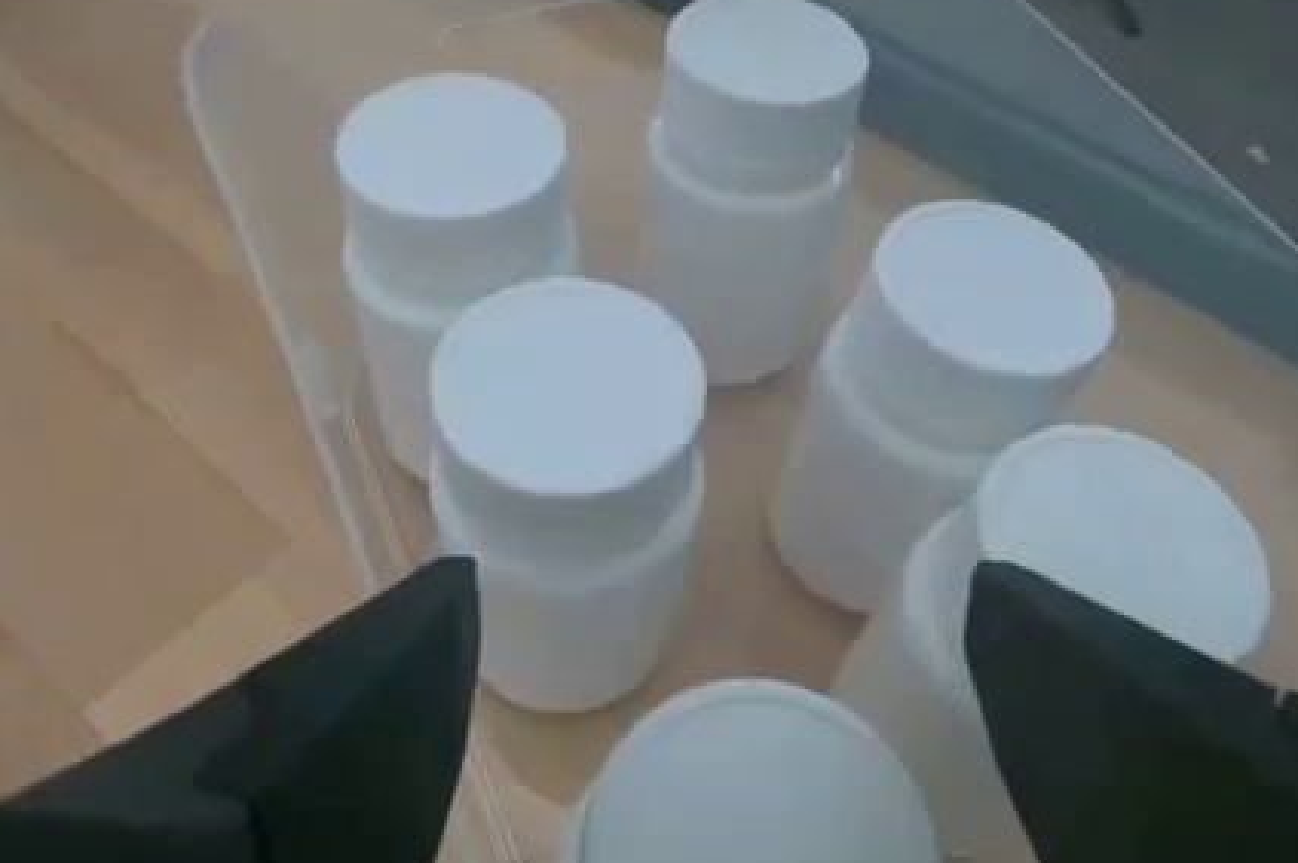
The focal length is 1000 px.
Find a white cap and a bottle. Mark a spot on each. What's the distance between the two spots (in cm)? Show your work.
White cap: at (766, 53), depth ≈ 17.0 cm
Bottle: at (751, 130), depth ≈ 16.8 cm
Offset across the image ≈ 1.4 cm
Depth offset = 17.0 - 16.8 = 0.2 cm
Straight-line distance = sqrt(offset across the image^2 + depth offset^2) = sqrt(1.4^2 + 0.2^2) = 1.4 cm
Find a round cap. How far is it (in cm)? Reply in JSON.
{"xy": [1100, 512], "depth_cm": 11.8}
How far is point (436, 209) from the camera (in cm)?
14.7
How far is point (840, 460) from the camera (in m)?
0.164
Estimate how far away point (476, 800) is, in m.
0.169
